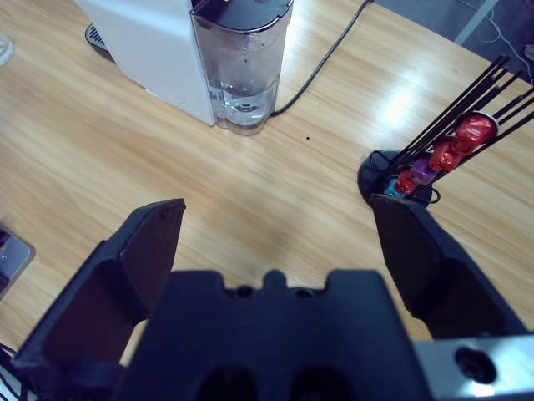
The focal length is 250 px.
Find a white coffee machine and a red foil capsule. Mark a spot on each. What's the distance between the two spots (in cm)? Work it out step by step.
White coffee machine: at (206, 56), depth ≈ 26.1 cm
Red foil capsule: at (479, 127), depth ≈ 21.2 cm
Offset in the image plane ≈ 26.6 cm
Depth offset = 26.1 - 21.2 = 4.9 cm
Straight-line distance = √(offset in the image plane² + depth offset²) = √(26.6² + 4.9²) = 27.0 cm
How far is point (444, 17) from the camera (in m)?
1.62
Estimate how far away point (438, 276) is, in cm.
7.4
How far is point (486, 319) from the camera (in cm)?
6.0
